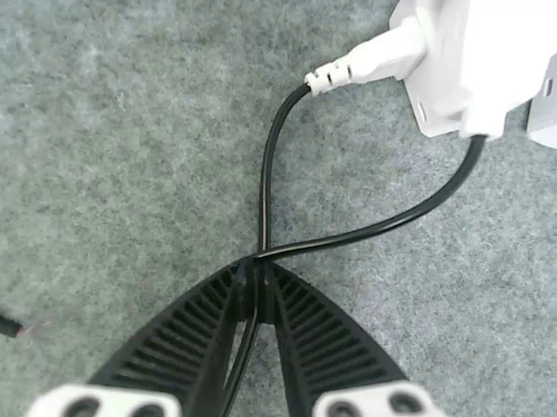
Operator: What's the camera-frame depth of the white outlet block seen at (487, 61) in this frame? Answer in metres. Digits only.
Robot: 0.101
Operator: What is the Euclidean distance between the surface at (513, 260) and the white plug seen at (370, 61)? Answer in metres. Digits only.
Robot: 0.096
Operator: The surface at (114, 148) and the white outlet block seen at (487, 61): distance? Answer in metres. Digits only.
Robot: 0.114
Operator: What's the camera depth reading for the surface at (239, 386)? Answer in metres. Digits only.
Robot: 0.132
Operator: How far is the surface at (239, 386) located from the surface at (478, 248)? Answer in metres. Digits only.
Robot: 0.102
